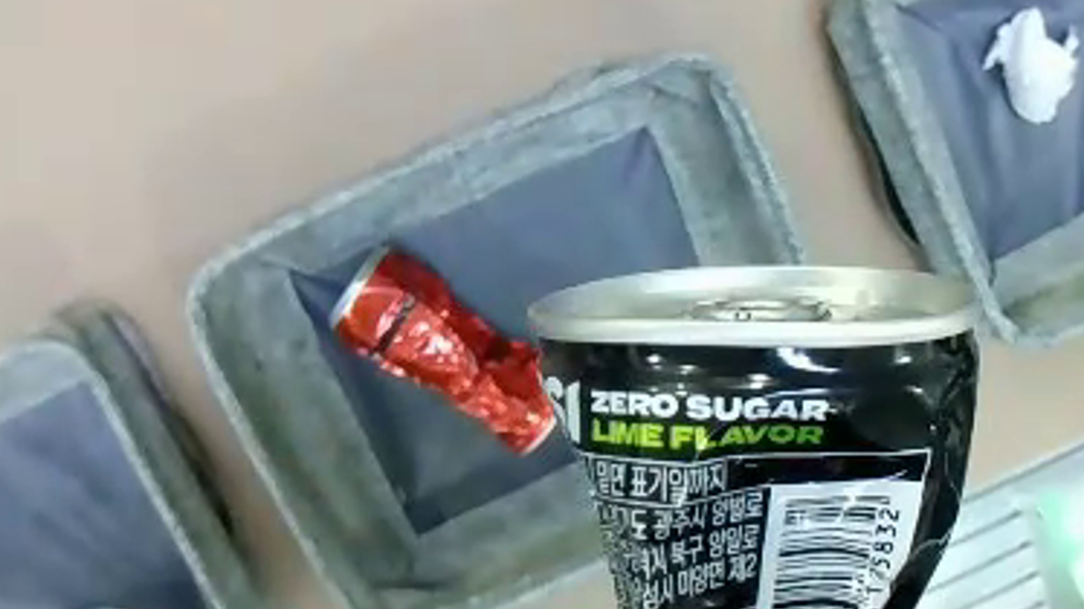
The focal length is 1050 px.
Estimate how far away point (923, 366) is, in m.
0.108
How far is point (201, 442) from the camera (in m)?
0.553
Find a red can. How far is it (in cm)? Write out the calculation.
Location: (398, 314)
Endpoints: (429, 389), (477, 317)
Apparent size = √((477 − 429)² + (389 − 317)²) = 87 px
True size ≈ 4.4 cm
Depth = focal length × true size / apparent size = 1050 × 4.4 / 87 = 53.1 cm
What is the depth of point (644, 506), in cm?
11.5
